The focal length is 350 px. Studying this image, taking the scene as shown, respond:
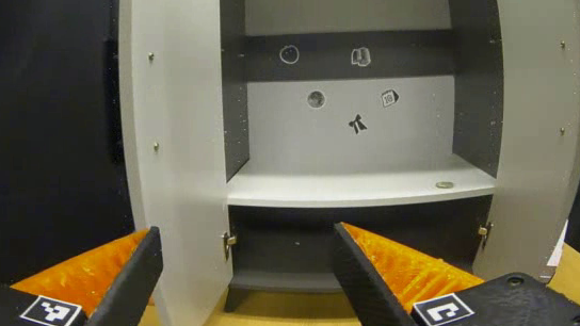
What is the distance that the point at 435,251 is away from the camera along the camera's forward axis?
25.90 inches

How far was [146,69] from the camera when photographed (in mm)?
272

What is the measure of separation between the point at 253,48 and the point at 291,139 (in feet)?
0.79

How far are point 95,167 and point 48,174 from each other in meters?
0.18

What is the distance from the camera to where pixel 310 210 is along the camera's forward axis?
786mm

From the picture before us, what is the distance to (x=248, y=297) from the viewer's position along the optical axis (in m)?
0.71

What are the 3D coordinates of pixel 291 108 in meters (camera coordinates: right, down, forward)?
(0.004, -0.133, 0.723)

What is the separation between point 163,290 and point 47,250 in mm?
784

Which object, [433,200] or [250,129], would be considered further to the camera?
[250,129]

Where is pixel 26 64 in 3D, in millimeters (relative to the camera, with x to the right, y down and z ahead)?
(-704, -254, 675)

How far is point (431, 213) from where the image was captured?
77.0 centimetres

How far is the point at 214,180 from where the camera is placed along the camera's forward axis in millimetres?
471

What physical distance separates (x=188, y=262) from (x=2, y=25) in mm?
810

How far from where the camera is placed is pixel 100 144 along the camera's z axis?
986mm

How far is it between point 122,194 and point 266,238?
64.0 centimetres

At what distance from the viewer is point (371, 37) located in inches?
26.15

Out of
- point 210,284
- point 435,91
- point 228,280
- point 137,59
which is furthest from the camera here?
point 435,91

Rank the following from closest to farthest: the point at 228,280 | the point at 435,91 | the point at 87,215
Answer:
the point at 228,280 → the point at 435,91 → the point at 87,215

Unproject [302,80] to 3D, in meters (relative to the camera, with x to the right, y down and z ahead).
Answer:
(0.028, -0.197, 0.703)

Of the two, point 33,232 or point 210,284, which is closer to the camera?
point 210,284

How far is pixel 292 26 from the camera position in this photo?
2.187 ft

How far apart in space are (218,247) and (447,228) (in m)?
0.50
